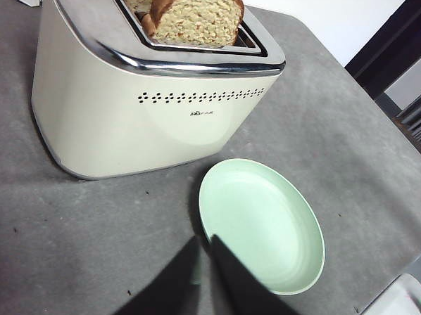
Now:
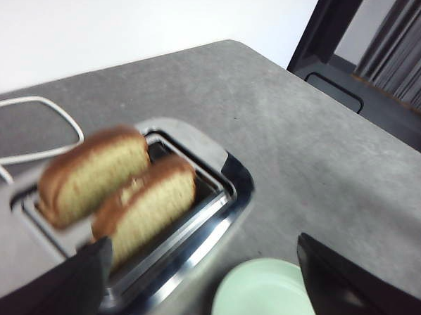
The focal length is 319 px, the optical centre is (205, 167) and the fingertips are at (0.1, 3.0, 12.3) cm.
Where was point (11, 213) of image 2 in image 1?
out of view
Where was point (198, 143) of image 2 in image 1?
[250, 18]
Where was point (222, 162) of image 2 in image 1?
[264, 37]
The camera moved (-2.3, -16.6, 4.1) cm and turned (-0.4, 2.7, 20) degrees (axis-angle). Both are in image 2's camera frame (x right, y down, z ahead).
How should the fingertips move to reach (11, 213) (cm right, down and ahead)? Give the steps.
Match in image 1: out of view, so can't triangulate
Depth by eye ≈ 24.3 cm
Right of the camera = (x - centre x) · depth / focal length = (11 - 205) · 24.3 / 319 = -14.8 cm
Down from the camera = (y - centre y) · depth / focal length = (213 - 167) · 24.3 / 319 = 3.5 cm
Offset = (right, down, depth) - fingertips = (-14.8, 3.5, 24.3) - (0.1, 3.0, 12.3) = (-14.9, 0.5, 12.0) cm
Is that point where the fingertips would close? no
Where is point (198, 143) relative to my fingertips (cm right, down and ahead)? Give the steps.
Match in image 1: (250, 18)
Lens distortion: small
Without the rotation = (250, 18) rotated by (0.4, -2.7, -20) degrees = (181, 12)
Parallax in y = 12 - 143 = -131 px
Pixels from centre = 12 - 167 = -155 px
Depth = (focal length · move down - pixels from centre · move ahead) / parallax = (319 · (-16.6) - (-155) · 4.1) / (-131) = (-5295.4 - (-635.5)) / (-131) = -4659.9 / (-131) = 35.6 cm
Right of the camera = (x - centre x) · depth / focal length = (198 - 205) · 35.6 / 319 = -0.8 cm
Down from the camera = (y - centre y) · depth / focal length = (143 - 167) · 35.6 / 319 = -2.7 cm
Offset = (right, down, depth) - fingertips = (-0.8, -2.7, 35.6) - (0.1, 3.0, 12.3) = (-0.9, -5.7, 23.3) cm
Is that point where the fingertips would close? no
